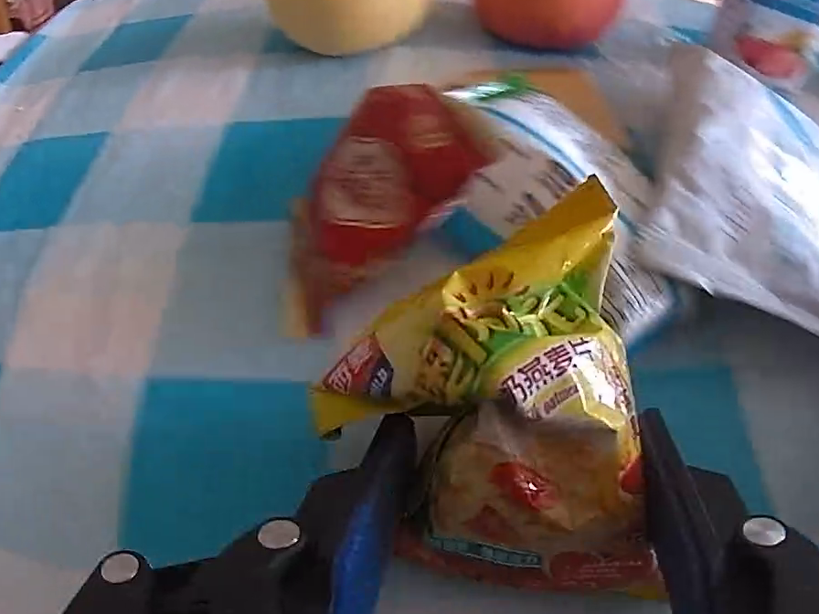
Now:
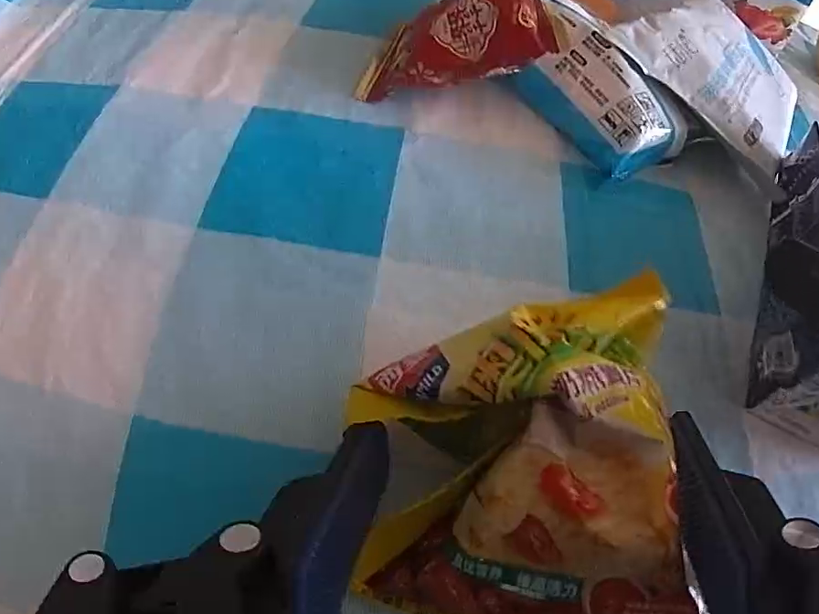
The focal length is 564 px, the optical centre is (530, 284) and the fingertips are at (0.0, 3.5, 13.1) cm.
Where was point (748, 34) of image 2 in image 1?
[767, 93]
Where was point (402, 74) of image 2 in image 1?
[314, 282]
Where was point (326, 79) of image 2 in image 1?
[234, 315]
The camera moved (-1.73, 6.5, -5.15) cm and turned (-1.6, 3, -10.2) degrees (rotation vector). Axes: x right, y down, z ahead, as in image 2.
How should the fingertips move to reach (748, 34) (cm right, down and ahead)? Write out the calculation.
In image 1: (767, 93)
Lens distortion: too large to triangulate
Estimated depth ≈ 26.7 cm
Right of the camera ≈ 11.8 cm
Down from the camera ≈ -13.5 cm
Offset = (right, down, depth) − fingertips = (11.8, -13.5, 26.7) − (0.0, 3.5, 13.1) = (11.8, -17.0, 13.6) cm
If I closed now, would that point be between the fingertips? no
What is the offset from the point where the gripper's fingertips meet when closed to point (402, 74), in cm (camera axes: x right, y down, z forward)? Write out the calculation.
In image 1: (314, 282)
Lens distortion: too large to triangulate
Estimated depth ≈ 18.8 cm
Right of the camera ≈ -4.6 cm
Down from the camera ≈ -7.5 cm
Offset = (right, down, depth) − fingertips = (-4.6, -7.5, 18.8) − (0.0, 3.5, 13.1) = (-4.6, -11.0, 5.7) cm
If I closed now, would that point be between the fingertips? no
